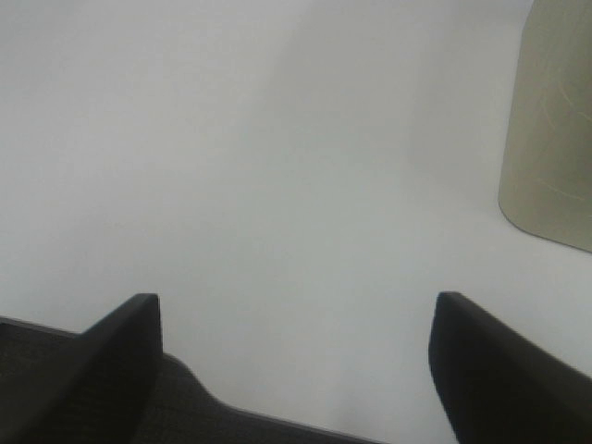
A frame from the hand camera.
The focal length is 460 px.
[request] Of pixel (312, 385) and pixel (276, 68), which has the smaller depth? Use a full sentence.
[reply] Checking pixel (312, 385) against pixel (276, 68), the one with less depth is pixel (312, 385).
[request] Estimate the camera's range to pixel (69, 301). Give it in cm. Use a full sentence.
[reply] From where the picture was taken, pixel (69, 301) is about 34.8 cm away.
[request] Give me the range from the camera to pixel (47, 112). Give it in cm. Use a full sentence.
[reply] In camera coordinates, pixel (47, 112) has a depth of 44.9 cm.
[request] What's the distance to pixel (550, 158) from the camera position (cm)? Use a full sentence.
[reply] The z-distance from the camera to pixel (550, 158) is 32.0 cm.
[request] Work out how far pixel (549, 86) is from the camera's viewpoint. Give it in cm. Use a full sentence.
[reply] The camera sees pixel (549, 86) at a depth of 31.8 cm.
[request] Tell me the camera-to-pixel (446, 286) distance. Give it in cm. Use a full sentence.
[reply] The range from the camera to pixel (446, 286) is 36.3 cm.
